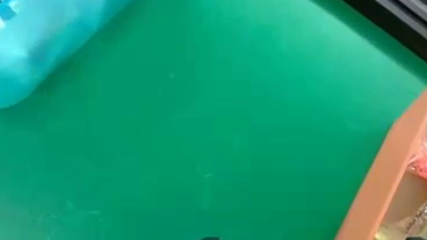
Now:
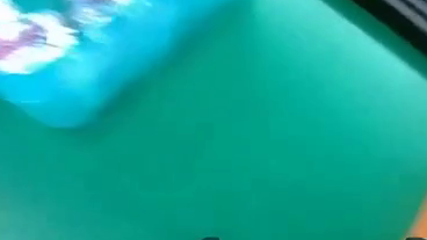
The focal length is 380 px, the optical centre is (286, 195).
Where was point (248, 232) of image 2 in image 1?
[198, 202]
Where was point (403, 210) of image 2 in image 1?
[349, 173]
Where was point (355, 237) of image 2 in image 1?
[303, 201]
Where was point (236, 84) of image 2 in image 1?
[177, 54]
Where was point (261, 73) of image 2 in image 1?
[203, 42]
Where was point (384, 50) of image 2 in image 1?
[327, 15]
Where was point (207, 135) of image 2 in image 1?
[150, 108]
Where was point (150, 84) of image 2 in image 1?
[87, 57]
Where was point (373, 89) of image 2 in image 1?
[317, 55]
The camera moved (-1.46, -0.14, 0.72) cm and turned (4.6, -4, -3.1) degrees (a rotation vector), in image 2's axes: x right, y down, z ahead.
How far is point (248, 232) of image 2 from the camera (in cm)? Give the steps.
Same point in image 1: (198, 202)
Lens distortion: small
With the camera's turn undone = (198, 202) rotated by (-4.6, 4, 3.1) degrees = (224, 228)
Parallax in x = 224 − 248 = -24 px
Pixels from centre = 224 − 286 = -62 px
Depth = (focal length × move right − pixels from centre × move ahead) / parallax = (380 × (-1.46) − (-62) × 0.72) / (-24) = (-554.8 − (-44.64)) / (-24) = -510.16 / (-24) = 21.3 cm
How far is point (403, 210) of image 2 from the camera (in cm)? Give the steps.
Same point in image 1: (349, 173)
Lens distortion: small
With the camera's turn undone = (349, 173) rotated by (-4.6, 4, 3.1) degrees = (377, 208)
Parallax in x = 377 − 403 = -26 px
Pixels from centre = 377 − 286 = 91 px
Depth = (focal length × move right − pixels from centre × move ahead) / parallax = (380 × (-1.46) − 91 × 0.72) / (-26) = (-554.8 − 65.52) / (-26) = -620.32 / (-26) = 23.9 cm
